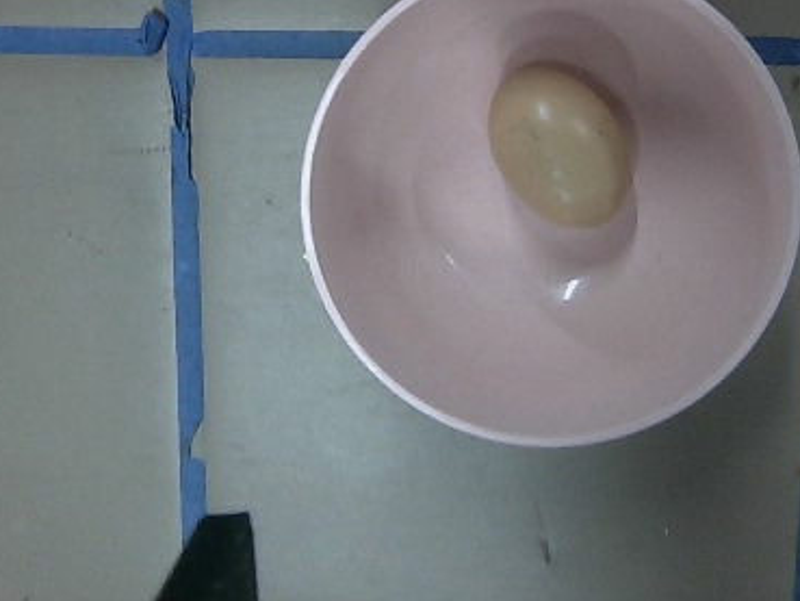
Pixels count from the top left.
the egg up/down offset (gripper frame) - 2 in up
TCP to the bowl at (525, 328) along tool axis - 8 in
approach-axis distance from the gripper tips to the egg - 7 in
